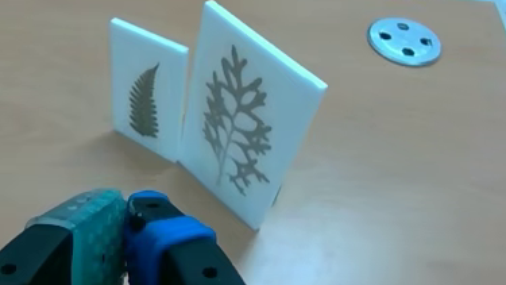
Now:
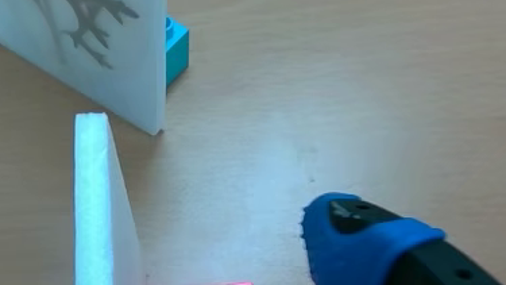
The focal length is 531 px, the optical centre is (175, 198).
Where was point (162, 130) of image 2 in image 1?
[259, 229]
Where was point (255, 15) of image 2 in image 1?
[315, 178]
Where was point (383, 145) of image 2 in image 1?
[367, 260]
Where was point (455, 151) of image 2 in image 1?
[402, 271]
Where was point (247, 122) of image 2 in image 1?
[301, 234]
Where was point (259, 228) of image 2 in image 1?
out of view
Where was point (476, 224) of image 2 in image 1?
out of view
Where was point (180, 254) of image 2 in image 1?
out of view
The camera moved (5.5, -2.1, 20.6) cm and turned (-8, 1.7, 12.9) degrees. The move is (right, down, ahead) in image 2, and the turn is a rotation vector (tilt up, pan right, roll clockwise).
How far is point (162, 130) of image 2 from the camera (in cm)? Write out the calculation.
Match in image 1: (259, 229)
Lens distortion: small
Without the rotation = (259, 229) rotated by (8, -1.7, -12.9) degrees = (240, 138)
Parallax in x = 240 - 162 = 78 px
Pixels from centre = 240 - 175 = 65 px
Depth = (focal length · move right - pixels from centre · move ahead) / parallax = (531 · 5.5 - 65 · 20.6) / 78 = (2920.5 - 1339) / 78 = 1581.5 / 78 = 20.3 cm
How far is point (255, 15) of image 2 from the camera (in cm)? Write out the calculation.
Match in image 1: (315, 178)
Lens distortion: small
Without the rotation = (315, 178) rotated by (8, -1.7, -12.9) degrees = (284, 74)
Parallax in y = 74 - 15 = 59 px
Pixels from centre = 74 - 198 = -124 px
Depth = (focal length · move down - pixels from centre · move ahead) / parallax = (531 · (-2.1) - (-124) · 20.6) / 59 = (-1115.1 - (-2554.4)) / 59 = 1439.3 / 59 = 24.4 cm
